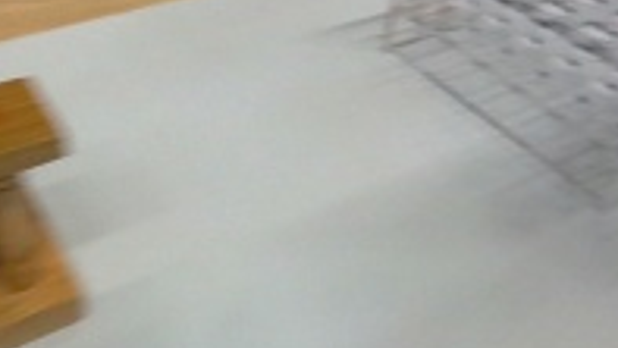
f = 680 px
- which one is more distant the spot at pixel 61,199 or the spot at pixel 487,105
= spot at pixel 487,105
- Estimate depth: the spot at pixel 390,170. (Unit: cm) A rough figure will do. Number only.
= 33
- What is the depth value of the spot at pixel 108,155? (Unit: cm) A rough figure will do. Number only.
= 31
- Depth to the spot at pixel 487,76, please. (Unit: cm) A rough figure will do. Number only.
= 40
